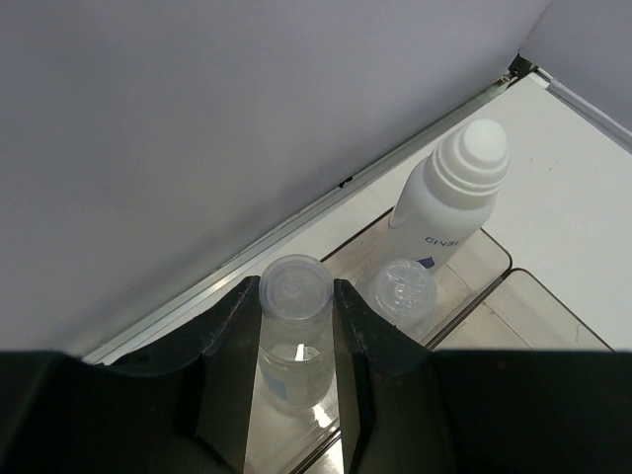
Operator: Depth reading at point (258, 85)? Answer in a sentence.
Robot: From where the picture was taken, point (258, 85) is about 8.3 in away.
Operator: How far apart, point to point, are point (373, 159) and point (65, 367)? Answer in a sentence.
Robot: The segment joining point (373, 159) and point (65, 367) has a length of 14.2 in.
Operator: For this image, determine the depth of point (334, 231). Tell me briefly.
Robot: The camera's distance to point (334, 231) comes out to 12.4 in.
